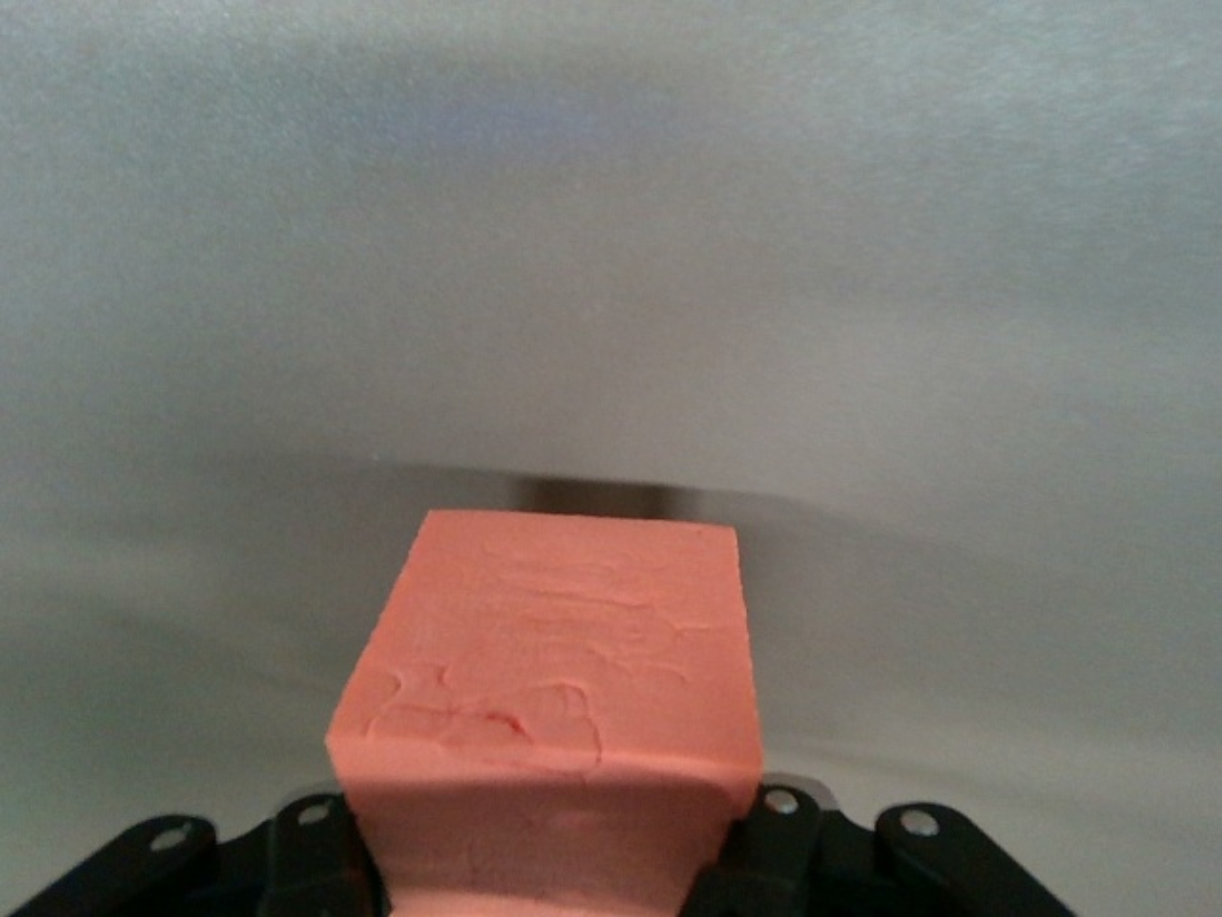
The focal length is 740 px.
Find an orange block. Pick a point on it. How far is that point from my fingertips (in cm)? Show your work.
Where the fingertips would meet: pixel (567, 730), depth ≈ 16.4 cm
Orange block: pixel (545, 730), depth ≈ 10.6 cm
Forward = object depth - fingertip depth = 10.6 - 16.4 = -5.8 cm
Right of the fingertips ≈ 0.1 cm
Down from the fingertips ≈ -2.1 cm
Straight-line distance = √(forward² + right² + down²) = √((-5.8)² + 0.1² + (-2.1)²) = 6.2 cm
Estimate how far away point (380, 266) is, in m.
0.16
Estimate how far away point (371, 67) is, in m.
0.14
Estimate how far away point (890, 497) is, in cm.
17.0
